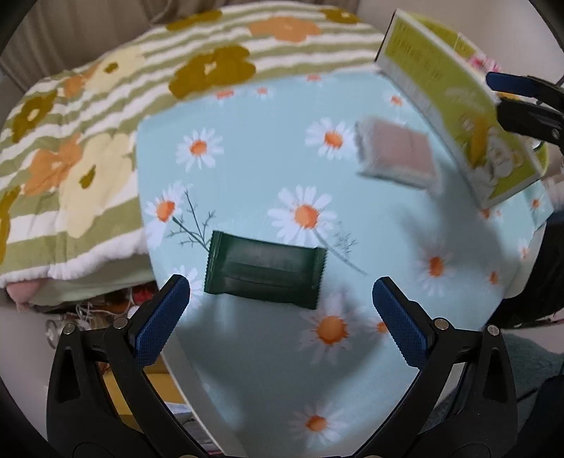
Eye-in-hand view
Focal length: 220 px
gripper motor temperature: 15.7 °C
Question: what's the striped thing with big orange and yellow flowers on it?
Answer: it looks like a quilt or some kind of blanket.

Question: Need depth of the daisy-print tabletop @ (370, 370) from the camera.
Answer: 152 millimetres

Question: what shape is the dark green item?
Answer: it's a flat rectangle.

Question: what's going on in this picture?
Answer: a gripper is held over a light blue surface printed with daisies, with a couple of small flat items on it, a box at the upper right and a striped floral cloth behind.

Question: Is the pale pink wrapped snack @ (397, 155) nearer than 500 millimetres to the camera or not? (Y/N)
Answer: Y

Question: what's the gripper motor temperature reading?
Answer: 15.7 °c

